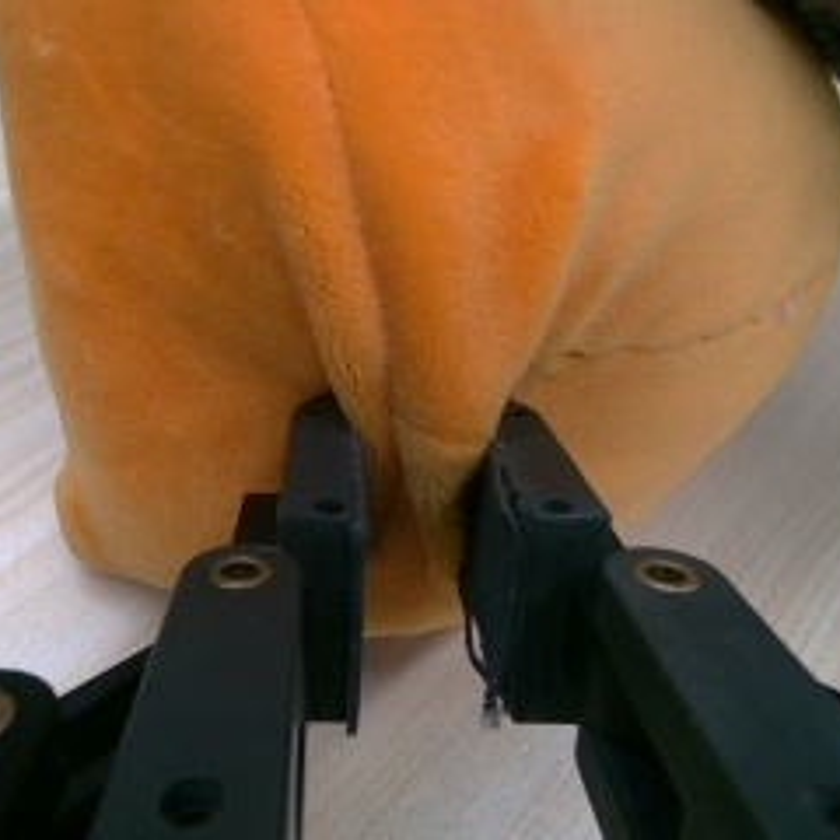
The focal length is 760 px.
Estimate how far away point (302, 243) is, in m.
0.079
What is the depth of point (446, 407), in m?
0.084
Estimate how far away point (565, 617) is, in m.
0.074
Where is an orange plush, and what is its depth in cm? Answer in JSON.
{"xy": [435, 208], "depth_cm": 7.6}
